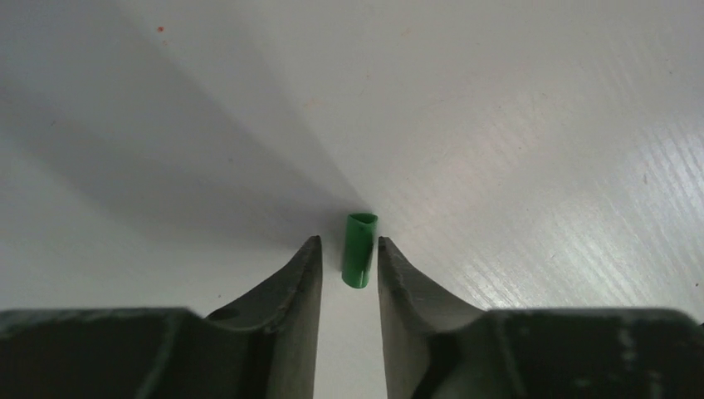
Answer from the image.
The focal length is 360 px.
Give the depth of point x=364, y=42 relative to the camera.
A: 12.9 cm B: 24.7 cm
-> A
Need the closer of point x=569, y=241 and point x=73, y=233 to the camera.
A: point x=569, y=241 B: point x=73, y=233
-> B
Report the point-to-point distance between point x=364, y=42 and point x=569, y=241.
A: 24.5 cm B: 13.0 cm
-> B
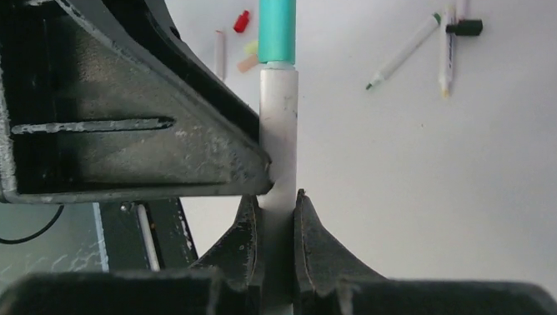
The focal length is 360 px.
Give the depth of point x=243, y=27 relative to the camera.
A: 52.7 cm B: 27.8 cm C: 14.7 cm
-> A
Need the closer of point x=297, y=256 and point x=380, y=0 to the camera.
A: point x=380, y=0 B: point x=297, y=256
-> B
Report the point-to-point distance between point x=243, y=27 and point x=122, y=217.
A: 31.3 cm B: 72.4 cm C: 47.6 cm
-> A
